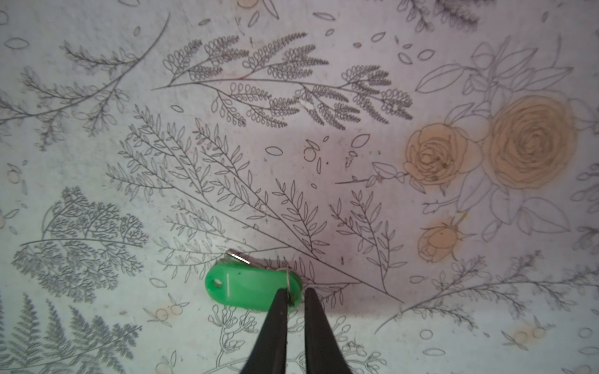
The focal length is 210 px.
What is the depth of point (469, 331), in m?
0.108
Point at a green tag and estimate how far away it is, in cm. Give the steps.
Position in the image: (242, 286)
Edge pixels: (250, 309), (256, 267)
Size in the image = sqrt((256 - 250)^2 + (309 - 267)^2) = 42 px
Actual size ≈ 2.1 cm
Distance from the camera = focal length * actual size / size in the image = 210 * 2.1 / 42 = 10.5 cm
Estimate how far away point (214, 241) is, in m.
0.105
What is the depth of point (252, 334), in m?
0.113
